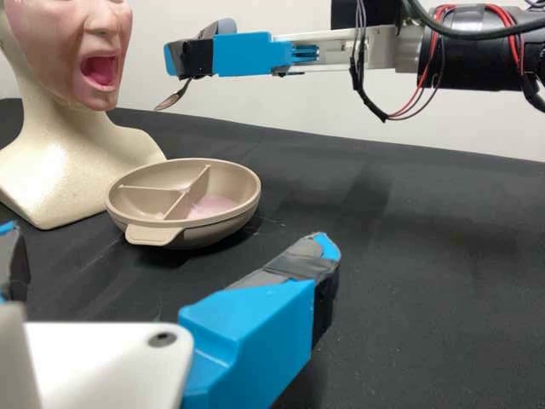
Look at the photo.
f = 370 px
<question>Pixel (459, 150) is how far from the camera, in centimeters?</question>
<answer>62.7 cm from the camera.</answer>
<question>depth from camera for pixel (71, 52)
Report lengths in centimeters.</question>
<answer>The depth is 37.6 cm.</answer>
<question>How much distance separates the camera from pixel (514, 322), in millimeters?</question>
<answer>The depth is 309 mm.</answer>
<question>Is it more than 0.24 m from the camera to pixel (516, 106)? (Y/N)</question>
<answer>Y</answer>
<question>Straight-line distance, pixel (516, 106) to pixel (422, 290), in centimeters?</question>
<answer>It's about 40.0 cm.</answer>
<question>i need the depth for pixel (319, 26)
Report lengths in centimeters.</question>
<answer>Looks like 64.4 cm.</answer>
